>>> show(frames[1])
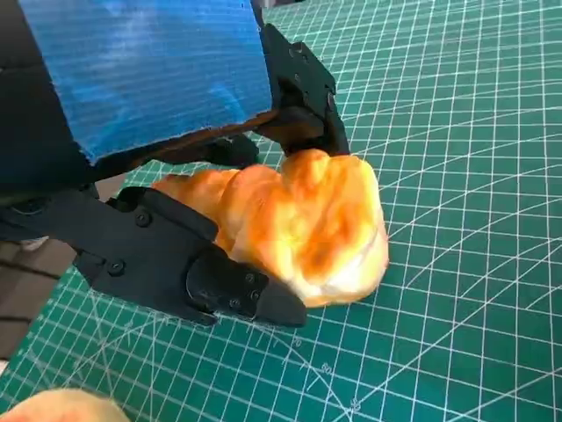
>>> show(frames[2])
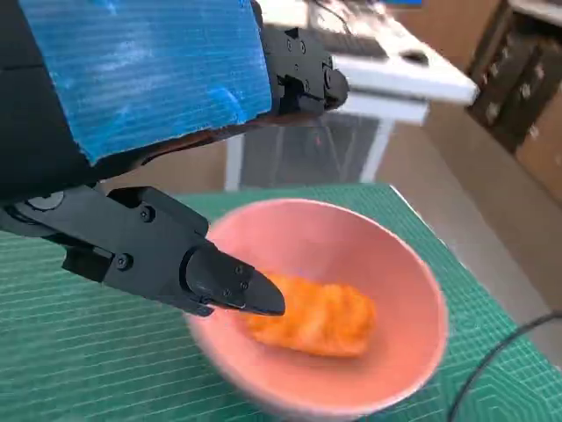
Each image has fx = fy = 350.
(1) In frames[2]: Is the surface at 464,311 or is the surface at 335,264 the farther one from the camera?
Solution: the surface at 464,311
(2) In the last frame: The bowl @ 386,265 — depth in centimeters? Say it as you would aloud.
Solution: thirty-one centimetres
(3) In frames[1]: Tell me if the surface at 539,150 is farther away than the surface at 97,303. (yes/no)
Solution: no
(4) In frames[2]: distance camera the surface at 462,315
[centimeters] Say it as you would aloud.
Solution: thirty-nine centimetres
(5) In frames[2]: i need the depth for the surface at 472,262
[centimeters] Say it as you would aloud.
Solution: one hundred thirty-seven centimetres
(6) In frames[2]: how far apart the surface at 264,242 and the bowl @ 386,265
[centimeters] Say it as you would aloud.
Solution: eleven centimetres
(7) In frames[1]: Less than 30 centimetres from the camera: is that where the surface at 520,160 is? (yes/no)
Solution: yes
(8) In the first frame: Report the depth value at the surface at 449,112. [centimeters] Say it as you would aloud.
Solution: eighteen centimetres
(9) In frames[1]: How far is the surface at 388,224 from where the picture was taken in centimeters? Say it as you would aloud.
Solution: sixteen centimetres
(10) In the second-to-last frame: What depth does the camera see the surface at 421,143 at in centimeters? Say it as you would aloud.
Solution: seventeen centimetres
